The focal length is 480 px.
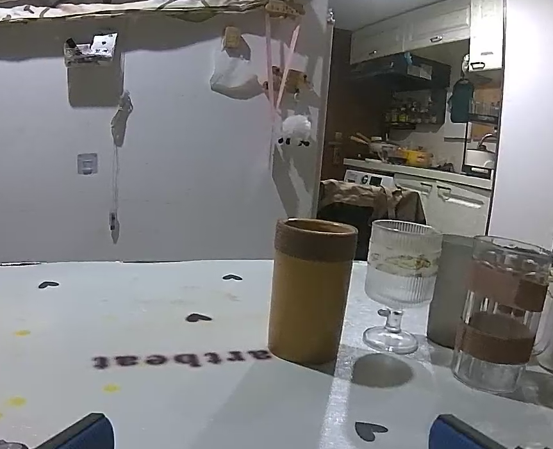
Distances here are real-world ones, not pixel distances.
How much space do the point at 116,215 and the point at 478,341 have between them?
1054 millimetres

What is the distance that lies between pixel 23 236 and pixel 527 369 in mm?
1190

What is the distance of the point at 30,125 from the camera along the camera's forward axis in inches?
43.91

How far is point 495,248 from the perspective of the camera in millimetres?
371

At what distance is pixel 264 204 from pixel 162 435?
1088 millimetres

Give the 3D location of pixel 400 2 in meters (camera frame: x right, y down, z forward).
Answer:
(0.743, -1.378, 2.638)

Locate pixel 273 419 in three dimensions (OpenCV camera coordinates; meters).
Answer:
(-0.002, 0.133, 0.308)

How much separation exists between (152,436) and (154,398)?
1.92 inches

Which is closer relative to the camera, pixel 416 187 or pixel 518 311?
pixel 518 311

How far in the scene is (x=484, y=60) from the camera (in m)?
2.080

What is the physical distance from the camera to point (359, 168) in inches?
127.29

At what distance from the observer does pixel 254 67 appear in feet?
4.161

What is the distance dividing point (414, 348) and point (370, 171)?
2741 mm

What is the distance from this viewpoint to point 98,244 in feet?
4.018

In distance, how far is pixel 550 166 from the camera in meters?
1.694

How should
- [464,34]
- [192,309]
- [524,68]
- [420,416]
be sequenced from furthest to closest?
1. [464,34]
2. [524,68]
3. [192,309]
4. [420,416]

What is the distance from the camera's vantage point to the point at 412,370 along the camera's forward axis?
1.327 ft

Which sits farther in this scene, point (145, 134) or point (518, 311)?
point (145, 134)

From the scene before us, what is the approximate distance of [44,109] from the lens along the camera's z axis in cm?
111.9

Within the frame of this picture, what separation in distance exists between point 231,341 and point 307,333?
81 mm

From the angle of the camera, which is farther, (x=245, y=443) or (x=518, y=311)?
(x=518, y=311)

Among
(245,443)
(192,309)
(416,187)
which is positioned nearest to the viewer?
(245,443)

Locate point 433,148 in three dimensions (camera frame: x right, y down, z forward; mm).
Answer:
(1057, -543, 3120)
